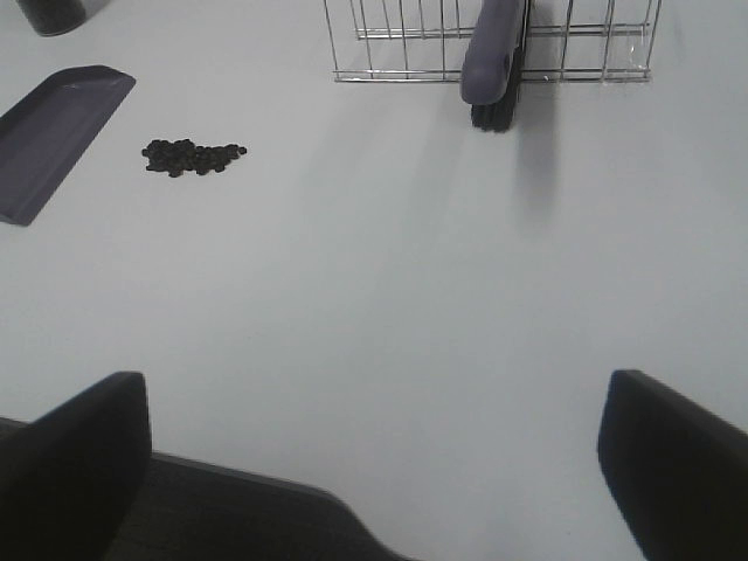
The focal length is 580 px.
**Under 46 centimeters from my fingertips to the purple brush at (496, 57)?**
Yes.

